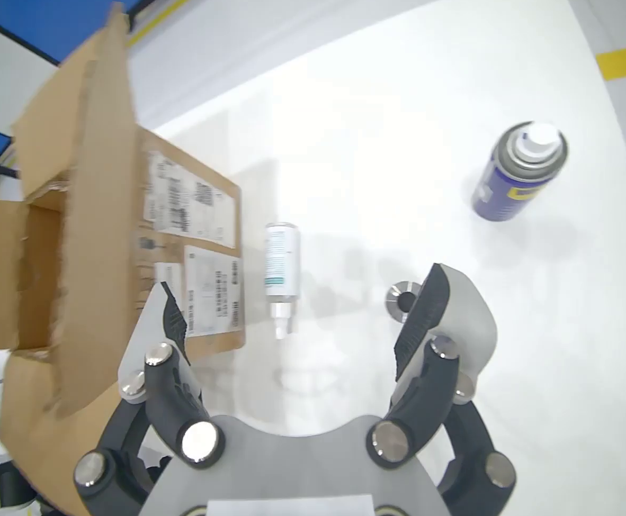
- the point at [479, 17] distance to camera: 263 millimetres
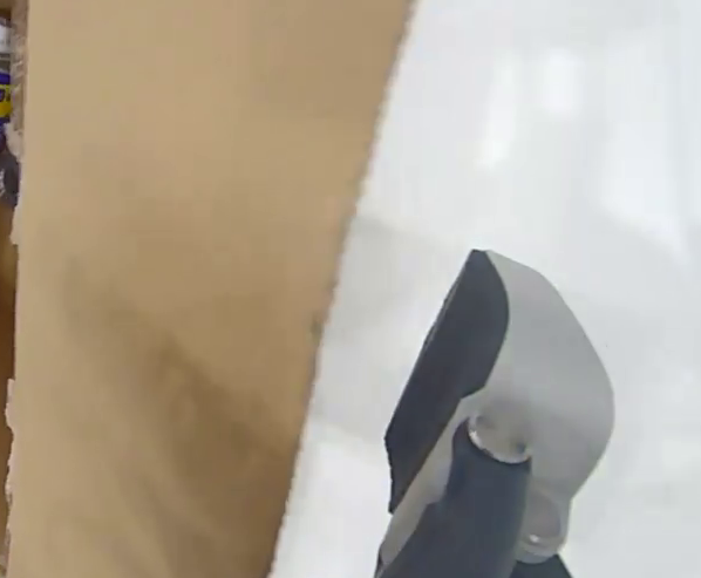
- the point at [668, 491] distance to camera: 263 millimetres
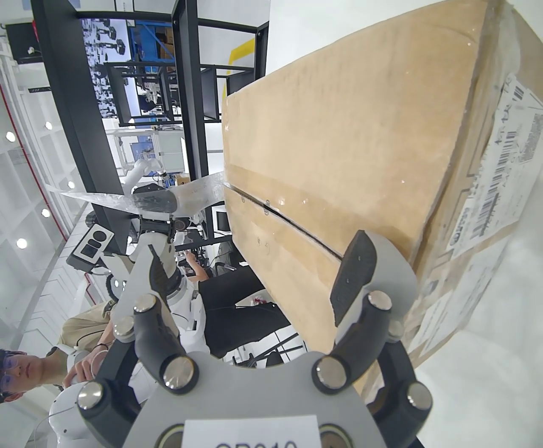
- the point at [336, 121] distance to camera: 110 millimetres
